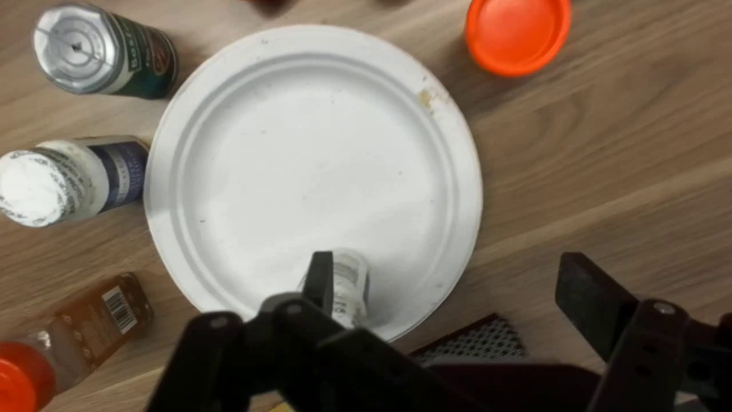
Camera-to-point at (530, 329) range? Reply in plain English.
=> About 31.0 cm from the camera.
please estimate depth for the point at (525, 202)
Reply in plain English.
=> About 28.8 cm.
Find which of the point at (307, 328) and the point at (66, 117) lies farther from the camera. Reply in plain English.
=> The point at (66, 117) is the more distant one.
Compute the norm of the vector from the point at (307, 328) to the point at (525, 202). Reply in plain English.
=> It's about 22.2 cm.
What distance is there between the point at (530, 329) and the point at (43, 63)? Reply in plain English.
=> Around 34.3 cm.
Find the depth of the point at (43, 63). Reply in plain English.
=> 21.5 cm.
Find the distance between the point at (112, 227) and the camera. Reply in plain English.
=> Roughly 30.2 cm.
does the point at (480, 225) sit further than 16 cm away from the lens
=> yes
